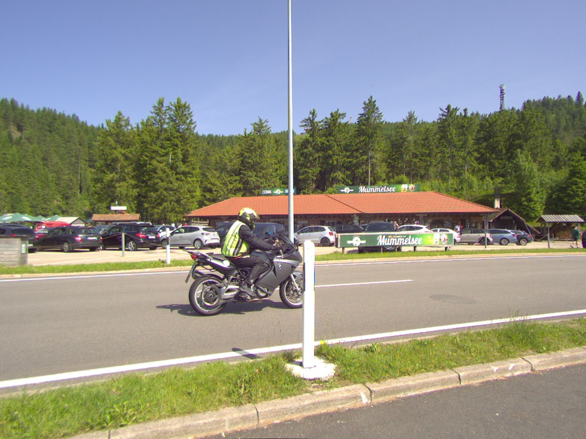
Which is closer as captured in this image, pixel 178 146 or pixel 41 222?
pixel 41 222

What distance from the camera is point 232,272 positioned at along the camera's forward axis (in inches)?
213

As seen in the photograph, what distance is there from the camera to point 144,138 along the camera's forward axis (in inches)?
2090

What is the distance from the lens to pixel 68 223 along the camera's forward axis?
40502 millimetres

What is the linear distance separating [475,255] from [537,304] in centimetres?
889

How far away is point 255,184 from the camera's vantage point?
3011 inches

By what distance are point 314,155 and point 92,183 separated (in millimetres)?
43796

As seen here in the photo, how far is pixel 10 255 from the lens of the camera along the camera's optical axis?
9.62 metres

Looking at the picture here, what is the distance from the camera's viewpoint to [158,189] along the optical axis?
49.9 meters

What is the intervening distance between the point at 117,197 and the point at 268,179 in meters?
29.7

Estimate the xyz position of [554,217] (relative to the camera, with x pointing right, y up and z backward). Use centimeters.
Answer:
(3031, 26, -4363)

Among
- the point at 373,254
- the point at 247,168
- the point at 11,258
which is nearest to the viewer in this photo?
the point at 11,258

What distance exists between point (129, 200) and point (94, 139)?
10680 mm

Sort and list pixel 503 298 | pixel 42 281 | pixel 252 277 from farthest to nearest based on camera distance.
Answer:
pixel 42 281 > pixel 503 298 > pixel 252 277

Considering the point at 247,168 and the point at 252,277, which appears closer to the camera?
the point at 252,277

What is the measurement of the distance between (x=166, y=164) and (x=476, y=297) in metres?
52.1

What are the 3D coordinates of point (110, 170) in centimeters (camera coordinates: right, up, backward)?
(-2870, 735, -5504)

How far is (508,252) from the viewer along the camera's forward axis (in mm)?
16572

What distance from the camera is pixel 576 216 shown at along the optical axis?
43.4m

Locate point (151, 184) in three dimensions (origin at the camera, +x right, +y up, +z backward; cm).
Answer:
(-2154, 507, -5354)

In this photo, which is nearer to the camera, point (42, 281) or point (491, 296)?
point (491, 296)

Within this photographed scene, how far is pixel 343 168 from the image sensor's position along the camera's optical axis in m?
79.1

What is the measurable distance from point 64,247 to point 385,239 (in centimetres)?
1692
